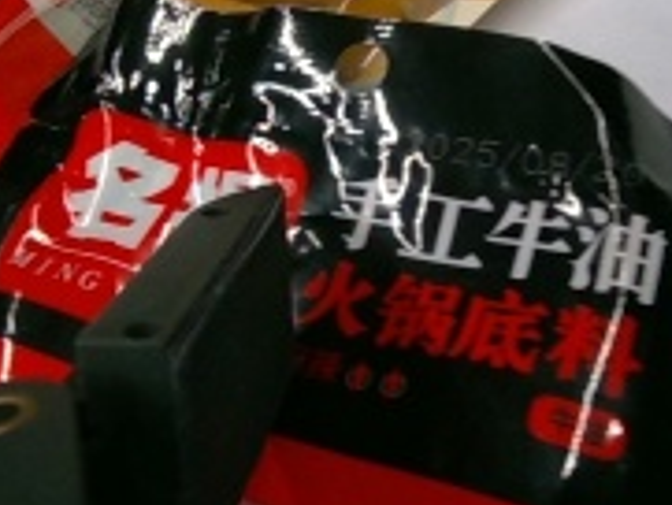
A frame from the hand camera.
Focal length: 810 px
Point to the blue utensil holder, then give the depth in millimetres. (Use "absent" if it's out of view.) absent
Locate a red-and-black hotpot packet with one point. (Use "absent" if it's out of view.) <425, 332>
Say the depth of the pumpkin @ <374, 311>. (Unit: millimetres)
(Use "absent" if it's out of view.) absent
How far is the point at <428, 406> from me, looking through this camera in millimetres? approx. 94 mm
